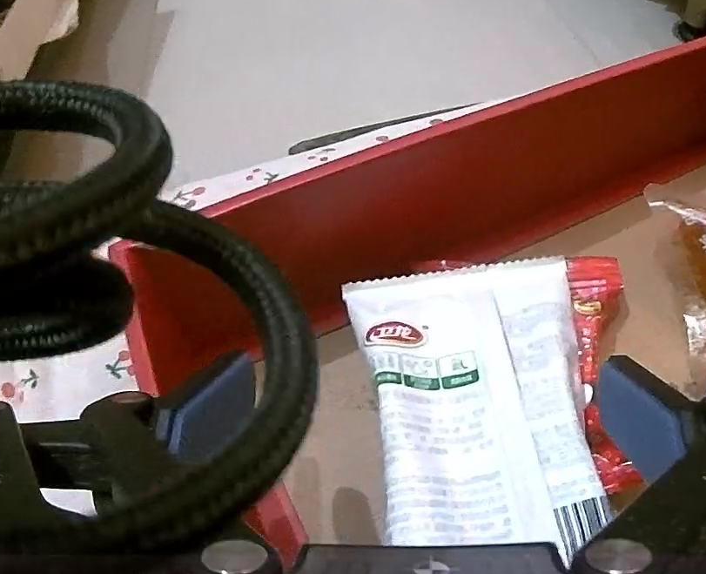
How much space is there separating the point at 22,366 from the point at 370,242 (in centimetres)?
14.7

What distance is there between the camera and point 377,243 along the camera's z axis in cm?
22.2

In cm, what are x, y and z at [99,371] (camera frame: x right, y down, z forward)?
(-9.7, 3.4, 23.6)

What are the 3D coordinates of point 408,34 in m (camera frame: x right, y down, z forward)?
(0.072, -0.342, 0.836)

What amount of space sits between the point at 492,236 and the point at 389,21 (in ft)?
2.32

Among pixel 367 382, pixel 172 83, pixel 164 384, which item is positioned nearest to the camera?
pixel 164 384

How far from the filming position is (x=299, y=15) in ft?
2.92

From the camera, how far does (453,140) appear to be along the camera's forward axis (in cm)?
20.2

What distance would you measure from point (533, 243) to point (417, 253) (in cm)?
5.1

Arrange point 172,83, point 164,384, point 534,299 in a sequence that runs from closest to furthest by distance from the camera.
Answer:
point 164,384
point 534,299
point 172,83

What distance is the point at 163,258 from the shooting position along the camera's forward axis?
0.19 metres

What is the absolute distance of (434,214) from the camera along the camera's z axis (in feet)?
0.73

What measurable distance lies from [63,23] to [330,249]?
655 millimetres

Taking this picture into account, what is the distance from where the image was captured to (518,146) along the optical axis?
0.22 m

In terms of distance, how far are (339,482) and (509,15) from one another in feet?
2.66

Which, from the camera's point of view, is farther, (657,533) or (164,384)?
(164,384)

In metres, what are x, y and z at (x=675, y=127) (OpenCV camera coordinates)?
(0.136, -0.066, 0.245)

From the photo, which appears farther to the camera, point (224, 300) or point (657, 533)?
point (224, 300)

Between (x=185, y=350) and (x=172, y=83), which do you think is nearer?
(x=185, y=350)

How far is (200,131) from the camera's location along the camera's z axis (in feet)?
2.47

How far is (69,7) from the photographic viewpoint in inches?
27.65

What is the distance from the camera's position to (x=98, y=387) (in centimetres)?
23.2

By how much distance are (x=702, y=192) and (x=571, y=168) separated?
76mm
